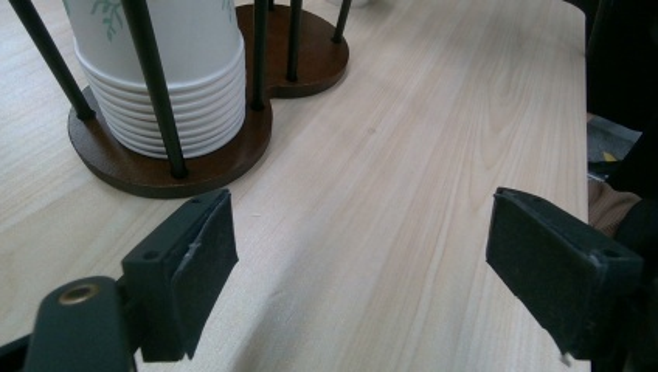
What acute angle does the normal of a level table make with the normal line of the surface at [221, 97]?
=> 90°
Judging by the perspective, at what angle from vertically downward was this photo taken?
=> 37°
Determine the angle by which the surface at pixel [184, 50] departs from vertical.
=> 6°
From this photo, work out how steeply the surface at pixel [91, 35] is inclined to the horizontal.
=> 84°
